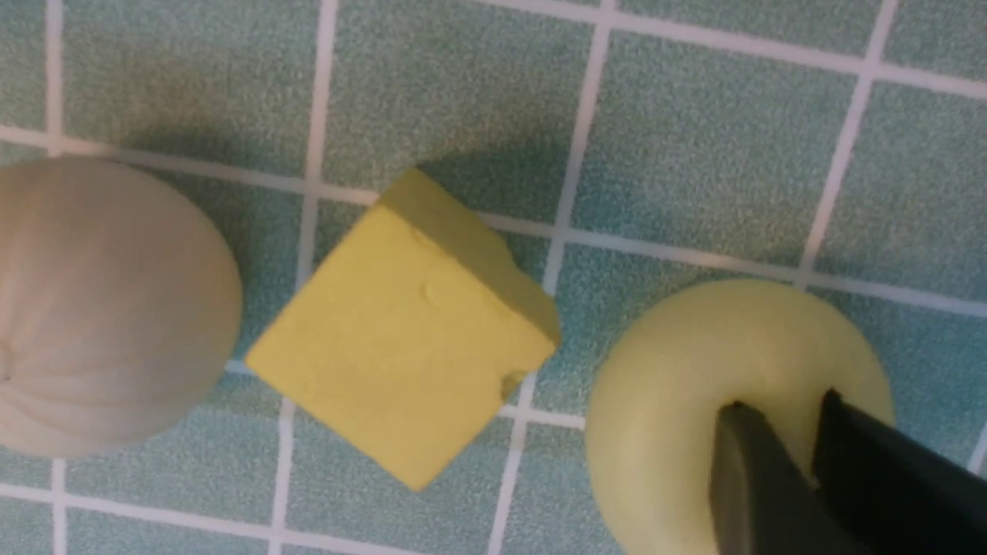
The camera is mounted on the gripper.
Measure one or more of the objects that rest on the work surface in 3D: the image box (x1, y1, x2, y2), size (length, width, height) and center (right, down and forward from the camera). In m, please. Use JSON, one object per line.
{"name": "yellow cheese block", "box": [245, 170, 561, 491], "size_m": [0.035, 0.034, 0.035], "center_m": [-0.013, 0.006, 0.121]}

